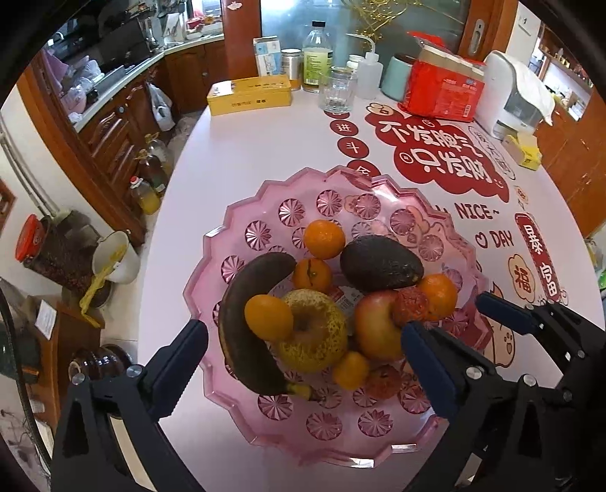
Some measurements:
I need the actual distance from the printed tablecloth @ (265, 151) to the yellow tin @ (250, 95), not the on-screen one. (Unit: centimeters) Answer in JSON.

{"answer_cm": 18.0}

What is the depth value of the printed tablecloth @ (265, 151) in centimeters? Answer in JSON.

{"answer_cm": 35.2}

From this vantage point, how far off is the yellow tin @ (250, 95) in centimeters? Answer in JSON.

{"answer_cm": 39.5}

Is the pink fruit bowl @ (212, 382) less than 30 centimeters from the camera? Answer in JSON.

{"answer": true}

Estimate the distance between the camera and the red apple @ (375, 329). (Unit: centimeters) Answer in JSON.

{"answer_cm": 17.0}

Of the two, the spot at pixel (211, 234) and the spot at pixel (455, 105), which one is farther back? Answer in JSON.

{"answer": "spot at pixel (455, 105)"}

